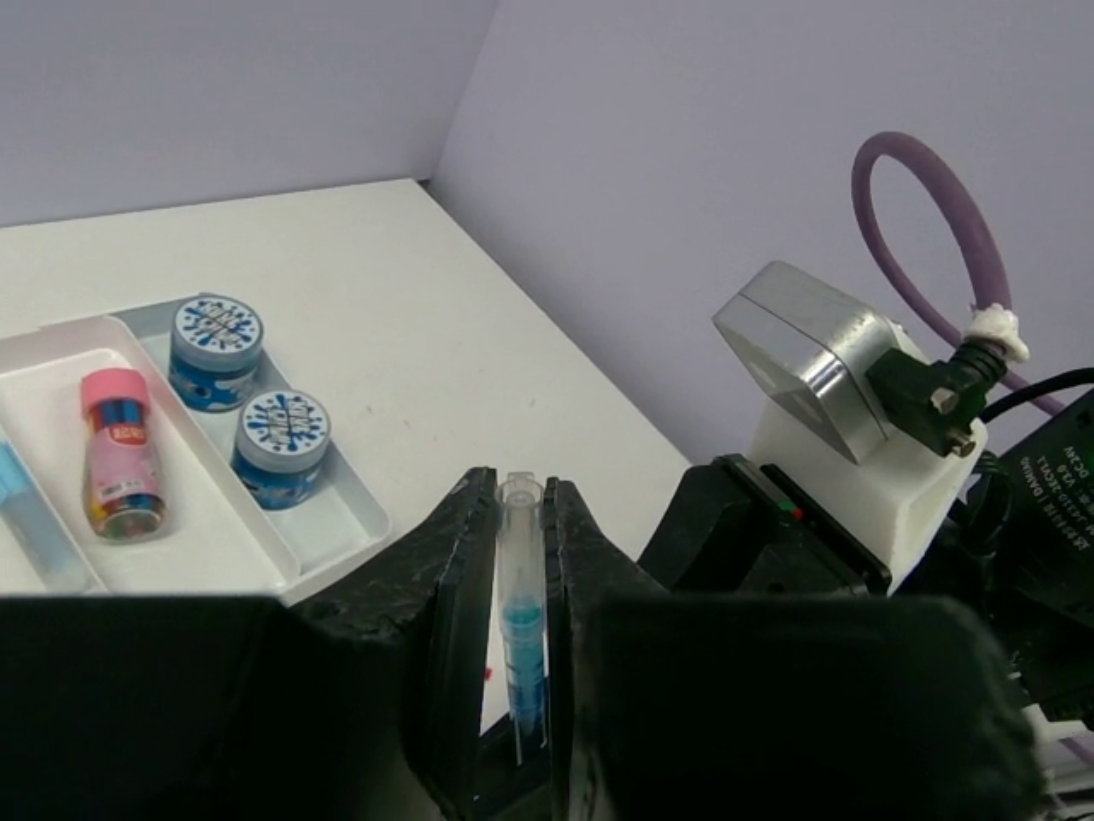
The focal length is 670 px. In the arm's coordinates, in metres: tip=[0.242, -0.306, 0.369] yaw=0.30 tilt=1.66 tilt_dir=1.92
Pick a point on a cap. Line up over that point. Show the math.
Cap: at (111, 383)
Where the gripper would land: below the picture
Error right in the picture ≈ -0.181 m
Error up in the picture ≈ 0.251 m
Picture right, in the arm's axes = (cos(yaw), sin(yaw)) = (cos(0.30), sin(0.30)) = (0.955, 0.296)
Picture up, in the arm's axes = (-sin(yaw), cos(yaw)) = (-0.296, 0.955)
Move = error right * picture right + error up * picture up = -0.181 * (0.955, 0.296) + 0.251 * (-0.296, 0.955) = (-0.247, 0.186) m
New position = tip + move = (0.242, -0.306) + (-0.247, 0.186) = (-0.005, -0.120) m
Distance to move = sqrt((-0.247)^2 + 0.186^2) = 0.309 m
Already lined up (within 0.02 m)? 0.309 >= 0.02, so no
